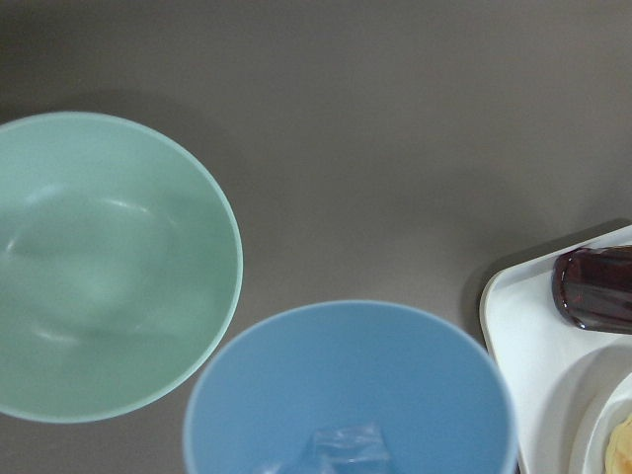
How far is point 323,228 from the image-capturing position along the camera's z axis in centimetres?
31.1

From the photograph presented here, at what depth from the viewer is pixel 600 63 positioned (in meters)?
0.455

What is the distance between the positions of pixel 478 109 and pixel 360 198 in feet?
0.471

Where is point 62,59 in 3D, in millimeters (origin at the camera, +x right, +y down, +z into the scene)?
(-150, -107, 271)

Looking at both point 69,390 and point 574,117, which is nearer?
point 69,390

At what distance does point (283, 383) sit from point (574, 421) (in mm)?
291

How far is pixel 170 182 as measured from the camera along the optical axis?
10.25 inches

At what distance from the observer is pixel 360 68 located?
1.146ft

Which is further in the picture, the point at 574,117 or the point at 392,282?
the point at 574,117

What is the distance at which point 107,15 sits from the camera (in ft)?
0.939

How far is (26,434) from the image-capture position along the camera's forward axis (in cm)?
22.7

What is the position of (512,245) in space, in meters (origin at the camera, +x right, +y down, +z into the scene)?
(0.156, 0.004, 0.367)

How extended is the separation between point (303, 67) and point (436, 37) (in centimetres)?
13.1

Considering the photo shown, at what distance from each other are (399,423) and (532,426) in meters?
0.219

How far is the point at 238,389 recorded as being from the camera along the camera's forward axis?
15.7 centimetres

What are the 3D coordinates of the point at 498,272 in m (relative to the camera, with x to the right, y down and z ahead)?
(0.141, 0.025, 0.356)

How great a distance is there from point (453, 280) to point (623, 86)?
0.994ft

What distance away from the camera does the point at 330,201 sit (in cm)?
31.7

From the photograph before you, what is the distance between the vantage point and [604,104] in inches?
17.49

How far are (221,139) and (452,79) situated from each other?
0.672ft

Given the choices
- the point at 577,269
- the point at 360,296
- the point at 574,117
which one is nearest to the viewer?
the point at 360,296

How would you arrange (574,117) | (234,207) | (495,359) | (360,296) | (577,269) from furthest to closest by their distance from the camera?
(574,117) → (577,269) → (495,359) → (360,296) → (234,207)

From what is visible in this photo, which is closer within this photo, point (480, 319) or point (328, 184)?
point (328, 184)
